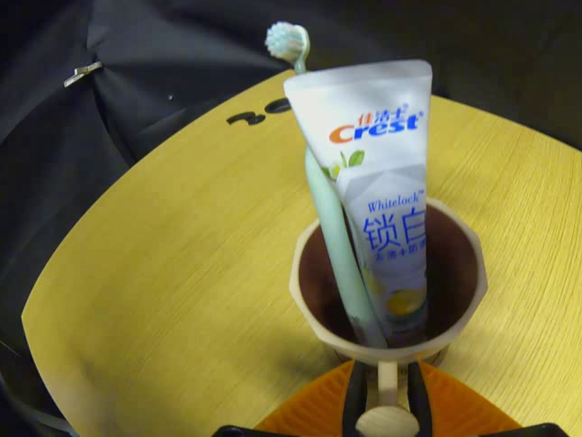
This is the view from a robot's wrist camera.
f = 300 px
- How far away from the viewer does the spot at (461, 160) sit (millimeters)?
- 252 millimeters
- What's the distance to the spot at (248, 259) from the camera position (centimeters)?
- 25.0 centimeters
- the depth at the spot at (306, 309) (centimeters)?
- 10.3 centimeters
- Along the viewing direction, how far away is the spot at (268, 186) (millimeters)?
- 302 millimeters
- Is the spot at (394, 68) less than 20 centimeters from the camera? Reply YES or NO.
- YES
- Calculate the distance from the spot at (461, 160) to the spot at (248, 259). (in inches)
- 9.1 inches
